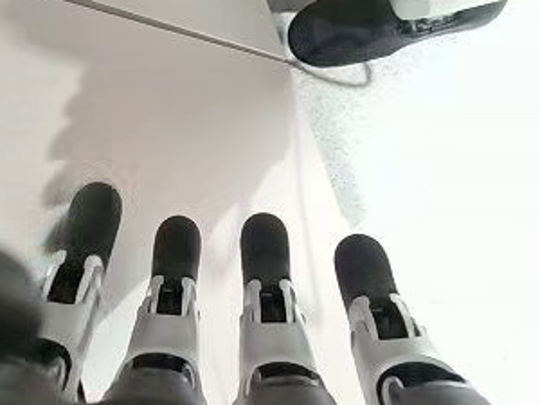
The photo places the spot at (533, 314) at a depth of 55.5 cm.
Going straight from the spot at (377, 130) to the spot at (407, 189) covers 6.6 cm.
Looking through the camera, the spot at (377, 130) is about 55.3 cm away.
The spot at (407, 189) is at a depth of 55.9 cm.
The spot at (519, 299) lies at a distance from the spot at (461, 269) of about 5.9 cm.
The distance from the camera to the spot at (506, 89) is 52.8 cm.
